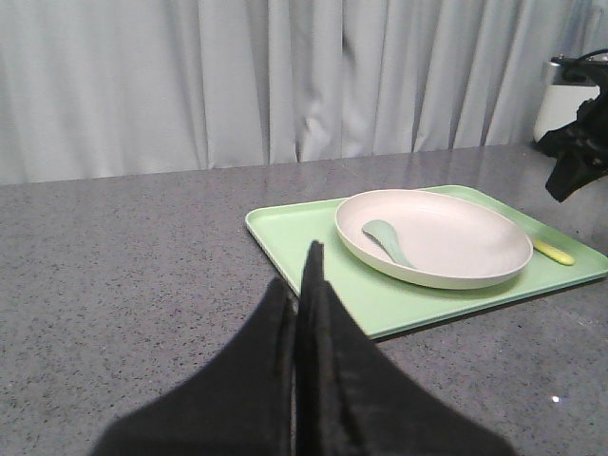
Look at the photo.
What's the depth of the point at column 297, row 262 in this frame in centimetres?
51.3 centimetres
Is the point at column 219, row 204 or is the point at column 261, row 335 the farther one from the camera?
The point at column 219, row 204
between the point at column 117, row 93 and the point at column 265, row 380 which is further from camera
The point at column 117, row 93
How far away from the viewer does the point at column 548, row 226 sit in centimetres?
62.8 centimetres
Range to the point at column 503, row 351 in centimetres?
40.5 centimetres
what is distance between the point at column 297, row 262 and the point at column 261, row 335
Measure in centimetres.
42.7 centimetres
